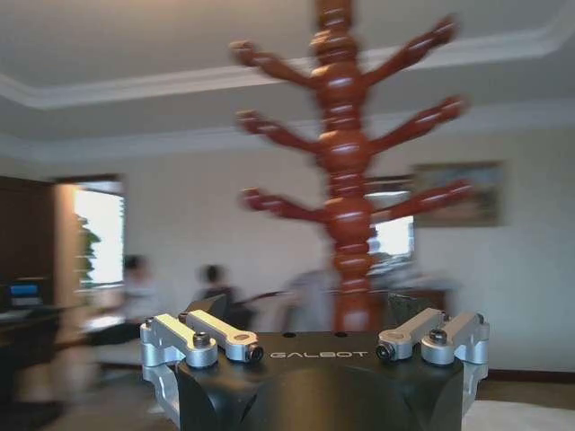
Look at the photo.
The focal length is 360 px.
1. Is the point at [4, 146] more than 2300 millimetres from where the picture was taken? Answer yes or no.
Yes.
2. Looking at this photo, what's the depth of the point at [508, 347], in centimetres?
319.7 centimetres.
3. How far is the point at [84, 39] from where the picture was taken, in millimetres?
2248 millimetres.
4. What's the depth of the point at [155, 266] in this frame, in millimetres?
3844 millimetres.
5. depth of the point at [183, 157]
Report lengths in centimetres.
383.3 centimetres.
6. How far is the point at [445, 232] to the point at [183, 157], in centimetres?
278.2 centimetres.
